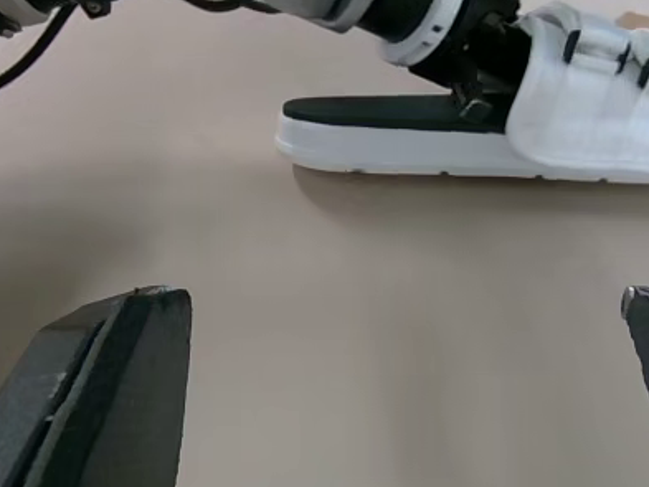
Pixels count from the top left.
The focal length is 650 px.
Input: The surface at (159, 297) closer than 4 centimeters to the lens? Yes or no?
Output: No.
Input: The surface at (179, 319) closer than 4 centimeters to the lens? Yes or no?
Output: No.
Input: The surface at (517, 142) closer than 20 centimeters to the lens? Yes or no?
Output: No.
